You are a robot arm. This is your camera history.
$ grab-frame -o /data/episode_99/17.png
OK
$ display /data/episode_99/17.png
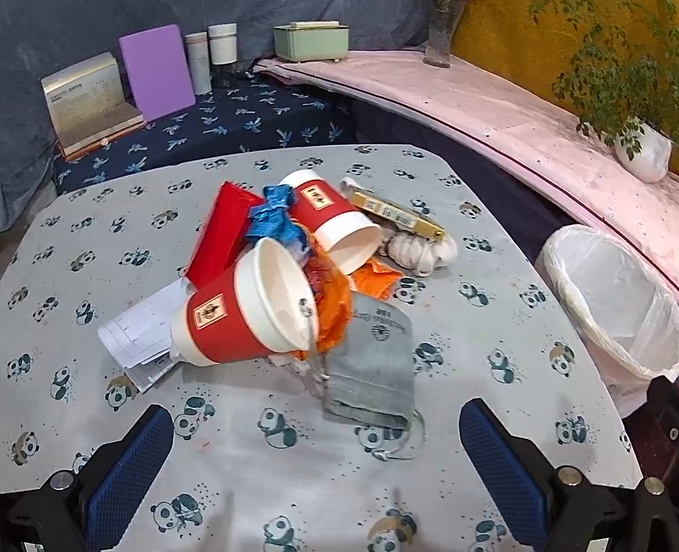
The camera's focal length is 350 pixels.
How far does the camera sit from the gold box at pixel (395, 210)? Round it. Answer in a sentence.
The depth at the gold box at pixel (395, 210) is 31cm.
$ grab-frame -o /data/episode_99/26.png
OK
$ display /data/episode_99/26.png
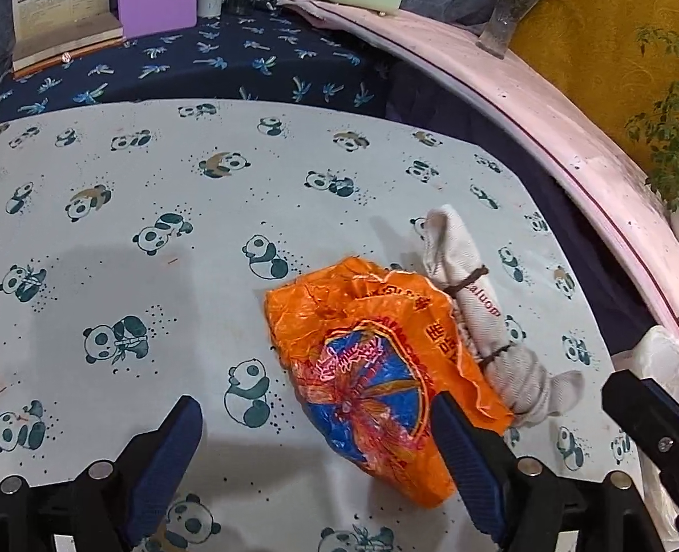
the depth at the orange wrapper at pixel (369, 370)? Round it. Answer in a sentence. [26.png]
The estimated depth of the orange wrapper at pixel (369, 370) from the camera is 16cm.
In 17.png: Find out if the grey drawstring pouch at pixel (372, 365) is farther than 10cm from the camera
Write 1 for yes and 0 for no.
1
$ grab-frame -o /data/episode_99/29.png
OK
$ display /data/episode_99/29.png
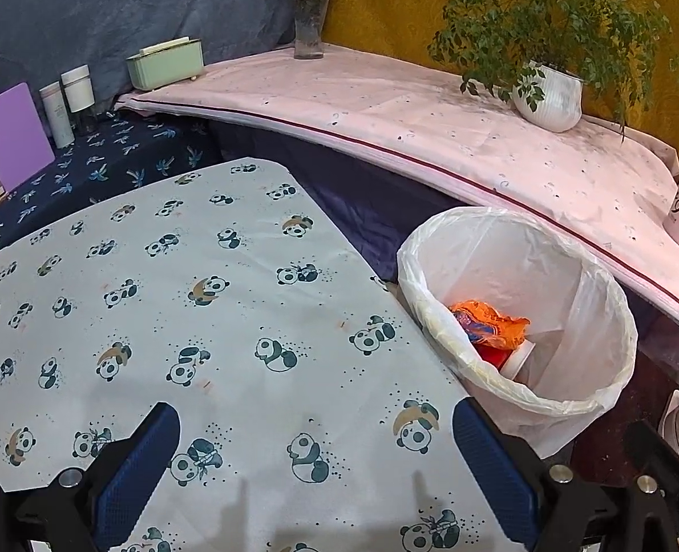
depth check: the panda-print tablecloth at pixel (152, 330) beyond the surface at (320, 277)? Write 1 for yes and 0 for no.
0
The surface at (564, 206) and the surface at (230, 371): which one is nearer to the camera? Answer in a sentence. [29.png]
Between the surface at (564, 206) and the surface at (230, 371), the one closer to the camera is the surface at (230, 371).
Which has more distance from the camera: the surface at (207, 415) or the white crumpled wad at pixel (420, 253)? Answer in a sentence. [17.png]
Between the white crumpled wad at pixel (420, 253) and the surface at (207, 415), the object deeper in the scene is the white crumpled wad at pixel (420, 253).
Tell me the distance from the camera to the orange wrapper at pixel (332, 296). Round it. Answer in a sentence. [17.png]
The orange wrapper at pixel (332, 296) lies at roughly 23cm from the camera.
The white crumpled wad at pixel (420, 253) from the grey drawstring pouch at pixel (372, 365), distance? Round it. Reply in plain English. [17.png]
Straight-line distance, the white crumpled wad at pixel (420, 253) to the grey drawstring pouch at pixel (372, 365): 12cm.
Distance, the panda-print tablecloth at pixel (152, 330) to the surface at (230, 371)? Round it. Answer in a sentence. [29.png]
The estimated distance from the surface at (230, 371) to the panda-print tablecloth at pixel (152, 330) is 8cm.
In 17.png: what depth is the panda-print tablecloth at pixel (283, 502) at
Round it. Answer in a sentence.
From the look of it, the panda-print tablecloth at pixel (283, 502) is 19cm from the camera.
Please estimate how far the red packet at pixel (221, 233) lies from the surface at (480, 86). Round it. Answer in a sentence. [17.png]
The segment joining the red packet at pixel (221, 233) and the surface at (480, 86) has a length of 97cm.
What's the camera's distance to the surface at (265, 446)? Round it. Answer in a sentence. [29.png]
The image puts the surface at (265, 446) at a depth of 20cm.
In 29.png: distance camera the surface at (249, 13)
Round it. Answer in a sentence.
Relative to the camera, the surface at (249, 13) sits at a depth of 91cm.
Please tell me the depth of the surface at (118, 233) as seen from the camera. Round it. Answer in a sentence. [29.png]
The camera is separated from the surface at (118, 233) by 35cm.
